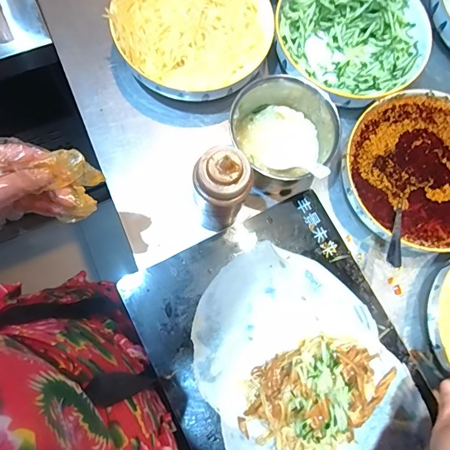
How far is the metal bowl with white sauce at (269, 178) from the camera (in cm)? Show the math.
Endpoints: (283, 74), (283, 197)
Actual size: about 16.7 cm
Size in pixels = 197 - 74 = 123 px
Focal length: about 390 px
Distance = focal length * actual size / size in pixels = 390 * 16.7 / 123 = 53.0 cm
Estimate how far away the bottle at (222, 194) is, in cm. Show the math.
Endpoints: (219, 146), (219, 231)
Actual size: about 10.1 cm
Size in pixels = 231 - 146 = 85 px
Distance = focal length * actual size / size in pixels = 390 * 10.1 / 85 = 46.3 cm
